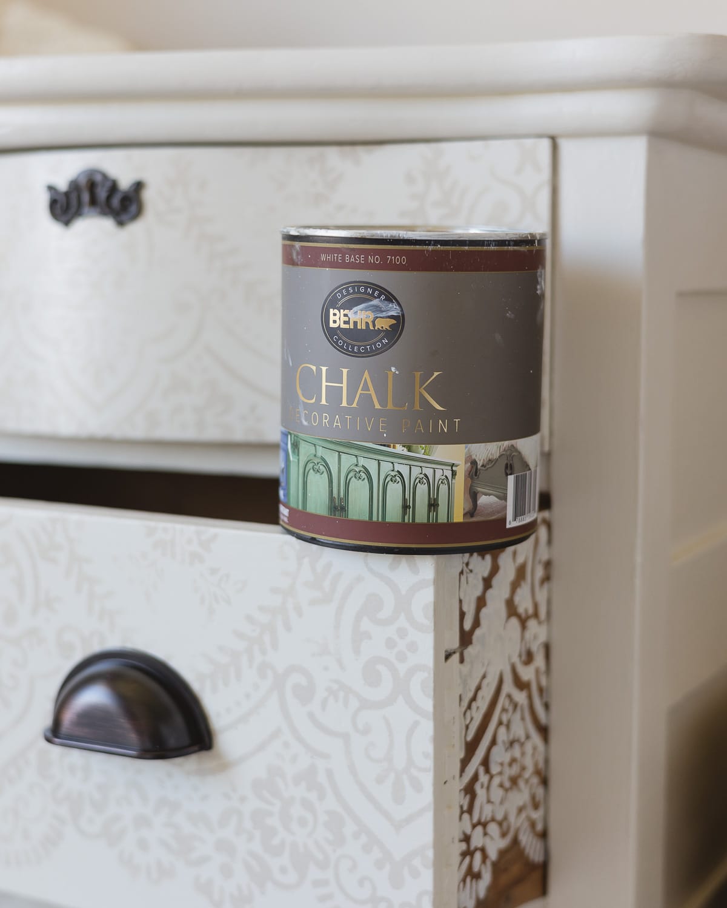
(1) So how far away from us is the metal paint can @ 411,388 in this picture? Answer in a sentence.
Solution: Its depth is about 56.9 cm.
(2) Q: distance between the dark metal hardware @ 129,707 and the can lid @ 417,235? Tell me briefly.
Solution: About 24.4 cm.
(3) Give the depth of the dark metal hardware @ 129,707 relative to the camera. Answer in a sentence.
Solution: I'd say 64.3 cm.
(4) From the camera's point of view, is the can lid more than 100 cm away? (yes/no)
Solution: no
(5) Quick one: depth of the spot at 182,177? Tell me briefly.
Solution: 68.5 cm.
